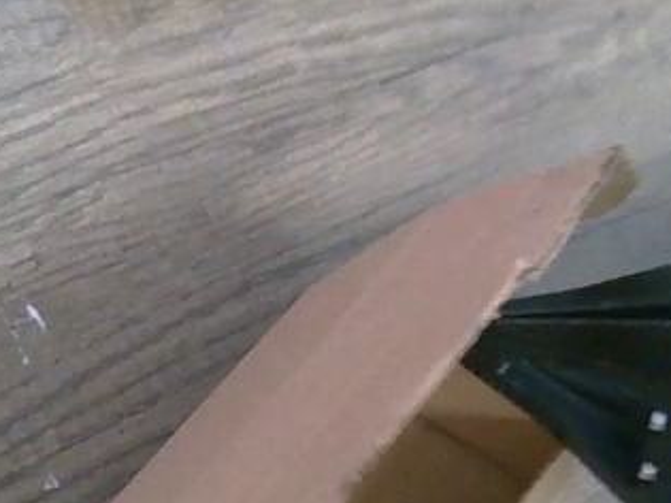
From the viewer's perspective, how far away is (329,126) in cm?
37.9

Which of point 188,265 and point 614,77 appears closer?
point 188,265

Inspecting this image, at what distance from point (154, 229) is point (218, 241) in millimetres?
26

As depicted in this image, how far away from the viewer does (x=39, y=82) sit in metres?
0.342

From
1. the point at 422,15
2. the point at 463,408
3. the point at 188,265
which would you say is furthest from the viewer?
the point at 422,15

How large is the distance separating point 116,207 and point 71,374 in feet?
0.233

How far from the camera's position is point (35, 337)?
0.993 feet

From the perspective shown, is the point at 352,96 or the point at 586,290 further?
the point at 352,96

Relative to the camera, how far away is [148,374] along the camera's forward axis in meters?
0.312

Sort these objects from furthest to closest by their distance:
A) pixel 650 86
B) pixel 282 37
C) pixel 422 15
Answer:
pixel 650 86 → pixel 422 15 → pixel 282 37

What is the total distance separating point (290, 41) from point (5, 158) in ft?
0.458

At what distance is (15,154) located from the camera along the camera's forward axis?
32.7 cm

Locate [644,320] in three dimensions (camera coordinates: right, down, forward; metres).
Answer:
(0.080, 0.019, 0.227)

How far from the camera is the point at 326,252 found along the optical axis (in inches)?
14.00

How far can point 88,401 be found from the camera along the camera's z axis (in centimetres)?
30.1

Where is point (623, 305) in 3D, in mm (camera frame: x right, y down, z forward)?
(76, 15, 232)

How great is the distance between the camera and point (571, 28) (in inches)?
17.54

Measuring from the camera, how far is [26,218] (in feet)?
1.046

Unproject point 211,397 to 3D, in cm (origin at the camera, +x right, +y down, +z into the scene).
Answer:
(-4.4, 5.1, 28.8)

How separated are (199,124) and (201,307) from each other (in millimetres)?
82

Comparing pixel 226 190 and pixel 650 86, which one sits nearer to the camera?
pixel 226 190

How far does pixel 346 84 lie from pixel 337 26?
30mm
